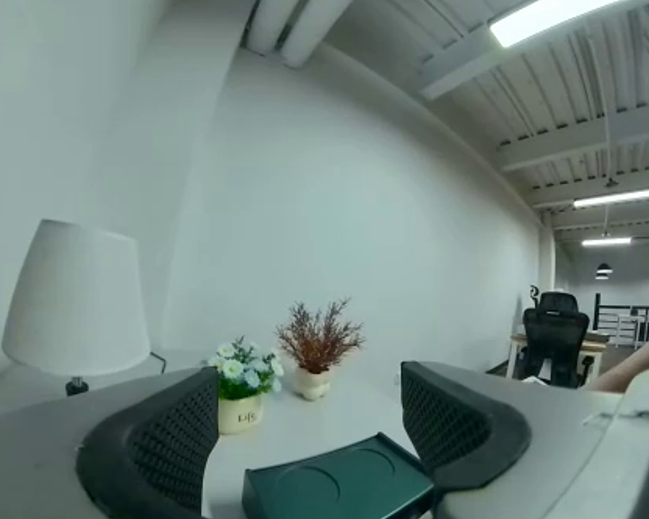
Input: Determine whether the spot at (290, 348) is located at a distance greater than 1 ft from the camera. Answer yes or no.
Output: Yes
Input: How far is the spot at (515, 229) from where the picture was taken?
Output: 9.3 ft
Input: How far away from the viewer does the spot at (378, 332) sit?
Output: 5.0 ft
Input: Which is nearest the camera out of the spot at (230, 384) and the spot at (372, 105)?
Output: The spot at (230, 384)
